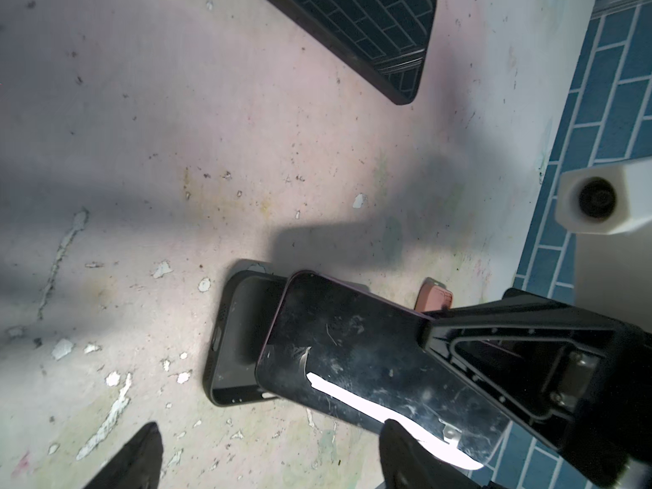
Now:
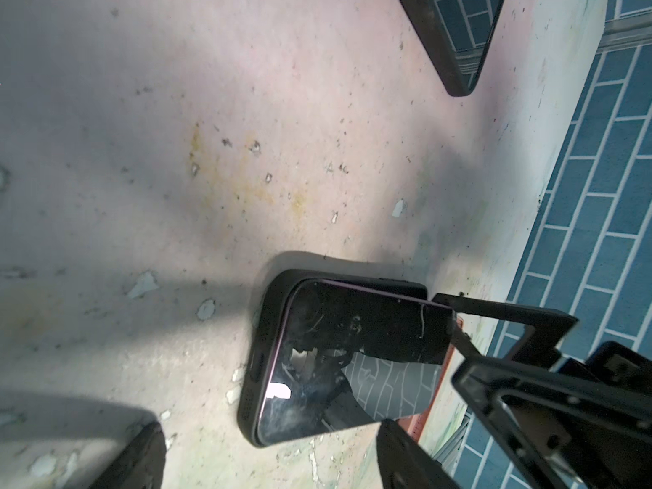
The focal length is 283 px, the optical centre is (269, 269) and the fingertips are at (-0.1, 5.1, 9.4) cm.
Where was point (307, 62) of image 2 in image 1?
[258, 113]
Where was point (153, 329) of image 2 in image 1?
[170, 298]
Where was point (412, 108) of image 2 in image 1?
[357, 122]
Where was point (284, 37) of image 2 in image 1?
[239, 102]
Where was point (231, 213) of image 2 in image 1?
[215, 220]
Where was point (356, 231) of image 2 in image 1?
[319, 222]
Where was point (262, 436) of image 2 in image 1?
[258, 379]
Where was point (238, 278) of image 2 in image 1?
[225, 263]
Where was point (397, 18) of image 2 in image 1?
[331, 63]
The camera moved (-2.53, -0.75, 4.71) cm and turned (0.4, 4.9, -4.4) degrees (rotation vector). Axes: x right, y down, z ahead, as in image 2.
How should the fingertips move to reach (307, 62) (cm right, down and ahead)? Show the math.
Match in image 1: (258, 113)
Lens distortion: small
With the camera's turn undone = (258, 113) rotated by (-0.4, -4.9, 4.4) degrees = (246, 113)
Shift in x = 246 - 307 = -61 px
Pixels from centre = 246 - 269 = -23 px
Depth = (focal length * move right - pixels from centre * move ahead) / shift = (283 * (-2.53) - (-23) * 4.71) / (-61) = (-715.99 - (-108.33)) / (-61) = -607.66 / (-61) = 10.0 cm
Right of the camera ~ 1.3 cm
Down from the camera ~ -6.8 cm
From the fingertips = (right, down, depth) - fingertips = (1.3, -6.8, 10.0) - (-0.1, 5.1, 9.4) = (1.4, -11.9, 0.6) cm
Is that point where the fingertips would close? no
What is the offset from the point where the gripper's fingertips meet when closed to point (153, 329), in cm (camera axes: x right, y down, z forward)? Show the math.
Match in image 1: (170, 298)
Lens distortion: small
With the camera's turn undone = (170, 298) rotated by (-0.4, -4.9, 4.4) degrees = (140, 292)
Shift in y = 292 - 329 = -37 px
Pixels from centre = 292 - 269 = 23 px
Depth = (focal length * move down - pixels from centre * move ahead) / shift = (283 * (-0.75) - 23 * 4.71) / (-37) = (-212.25 - 108.33) / (-37) = -320.58 / (-37) = 8.7 cm
Right of the camera = (x - centre x) * depth / focal length = (153 - 269) * 8.7 / 283 = -3.6 cm
Down from the camera = (y - centre y) * depth / focal length = (329 - 269) * 8.7 / 283 = 1.8 cm
From the fingertips = (right, down, depth) - fingertips = (-3.6, 1.8, 8.7) - (-0.1, 5.1, 9.4) = (-3.5, -3.3, -0.7) cm
Is that point where the fingertips would close? no
